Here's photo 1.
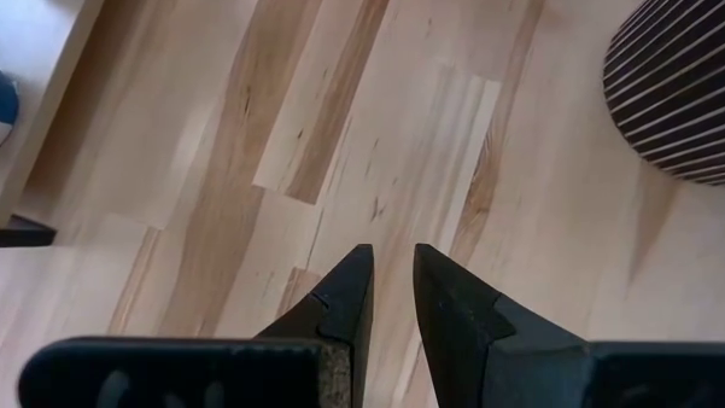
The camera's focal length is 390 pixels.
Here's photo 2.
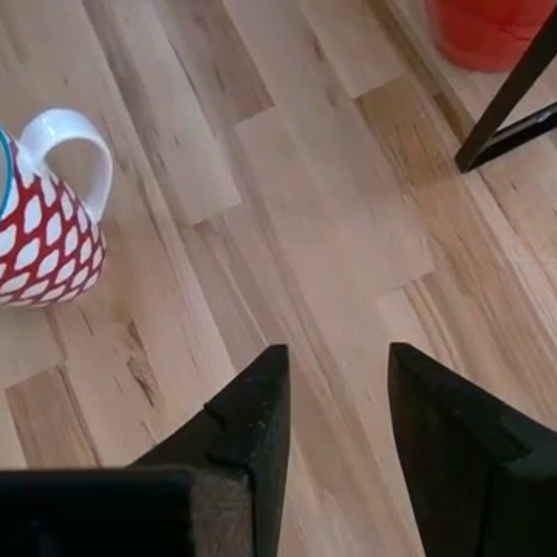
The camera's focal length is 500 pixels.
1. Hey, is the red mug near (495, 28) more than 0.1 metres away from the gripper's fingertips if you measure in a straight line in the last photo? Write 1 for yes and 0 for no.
1
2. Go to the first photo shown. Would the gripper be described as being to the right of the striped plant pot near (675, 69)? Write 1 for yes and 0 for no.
0
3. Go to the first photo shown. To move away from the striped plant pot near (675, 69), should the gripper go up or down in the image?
down
